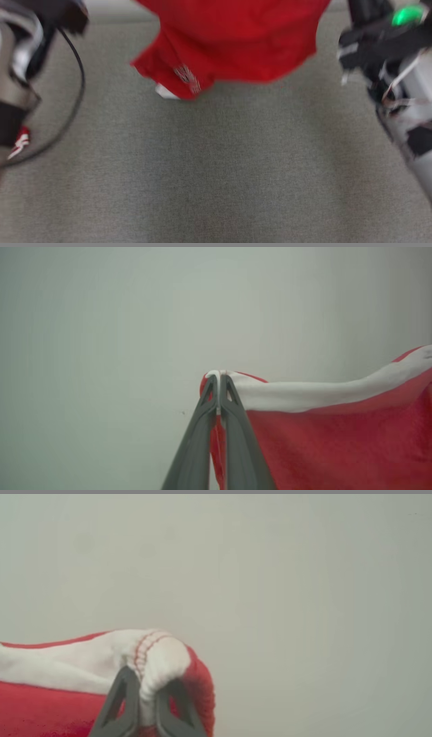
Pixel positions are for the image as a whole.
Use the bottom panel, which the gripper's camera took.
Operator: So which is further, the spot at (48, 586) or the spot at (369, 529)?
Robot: The spot at (48, 586)
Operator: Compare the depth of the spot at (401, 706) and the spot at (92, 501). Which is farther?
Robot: The spot at (92, 501)
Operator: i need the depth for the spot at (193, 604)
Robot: 0.436 meters
